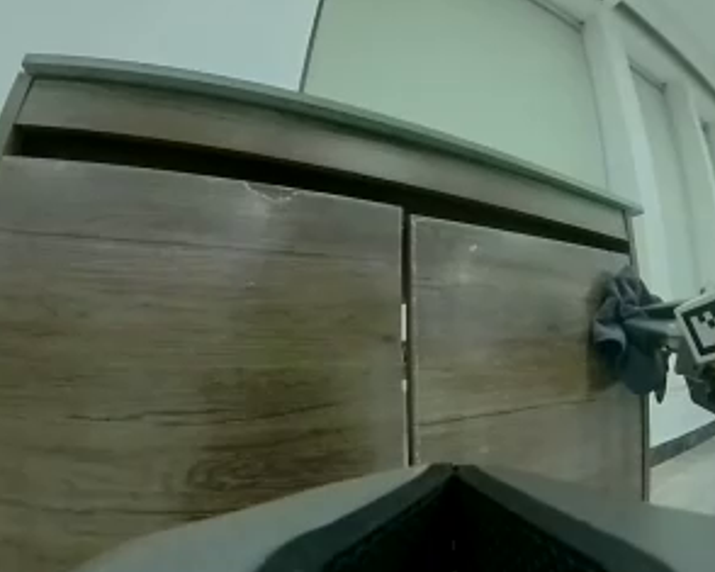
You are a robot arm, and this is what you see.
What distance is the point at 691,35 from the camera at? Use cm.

Estimated at 163.1 cm.

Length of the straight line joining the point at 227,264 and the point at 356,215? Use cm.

Close to 11.9 cm.

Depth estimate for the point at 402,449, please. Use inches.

The depth is 12.3 in.

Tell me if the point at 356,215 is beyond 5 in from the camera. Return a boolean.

True

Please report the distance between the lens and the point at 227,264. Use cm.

Depth: 29.5 cm.

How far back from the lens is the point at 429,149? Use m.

About 0.363 m from the camera.

